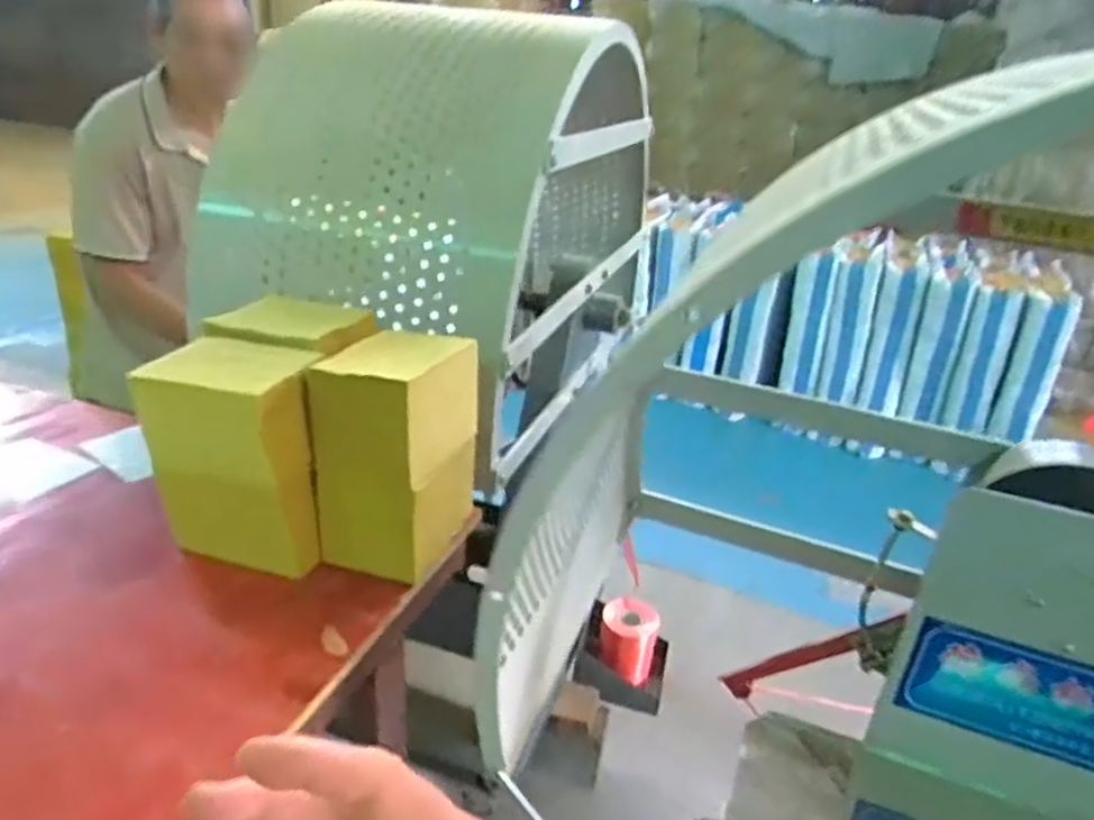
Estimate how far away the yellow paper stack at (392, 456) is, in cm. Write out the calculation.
Edge pixels: (395, 330), (395, 581)
Real size ≈ 27.4 cm
Apparent size = 581 - 330 = 251 px
Focal length ≈ 750 px
Distance = focal length × real size / apparent size = 750 × 27.4 / 251 = 81.9 cm
